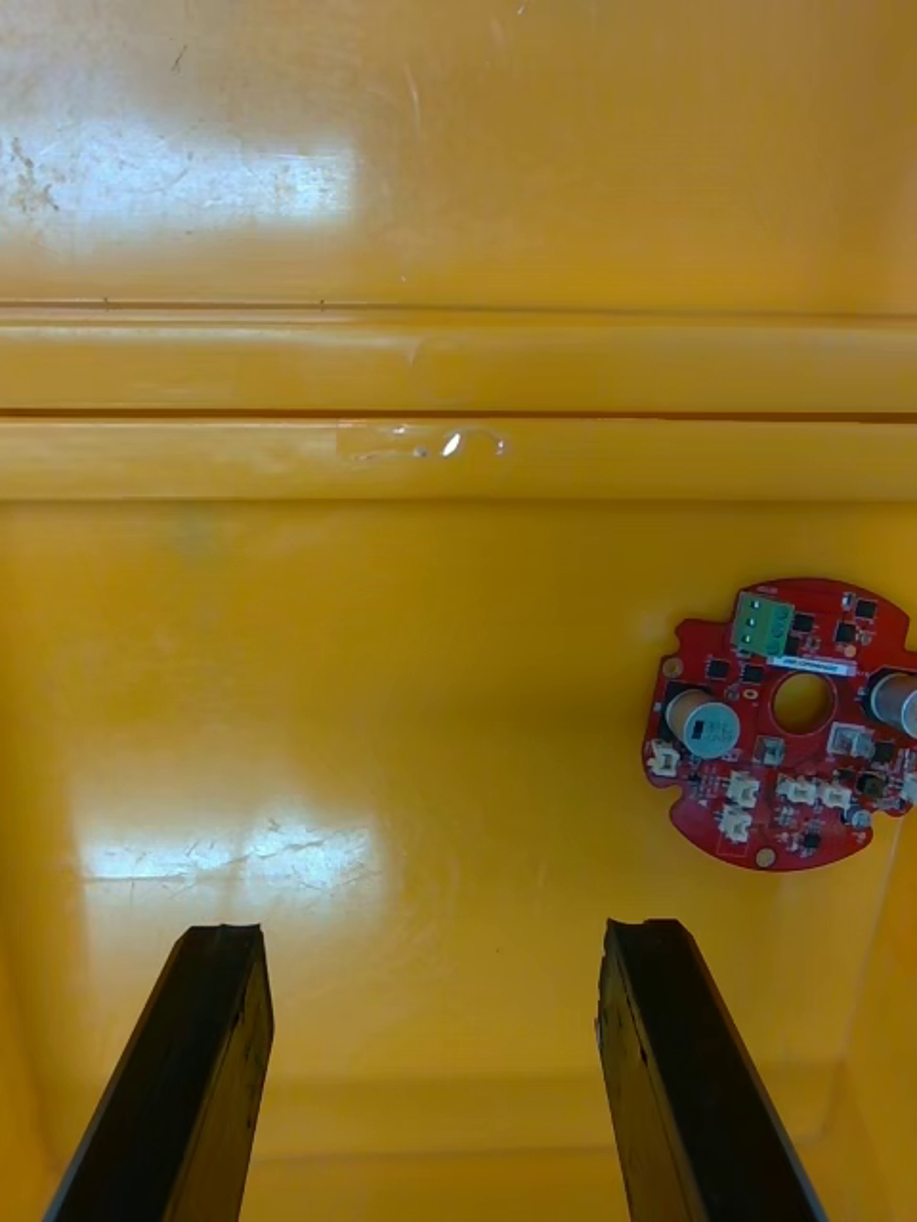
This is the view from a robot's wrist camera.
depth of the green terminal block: 8 in
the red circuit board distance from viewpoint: 9 in
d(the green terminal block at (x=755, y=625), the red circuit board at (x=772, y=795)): 2 in
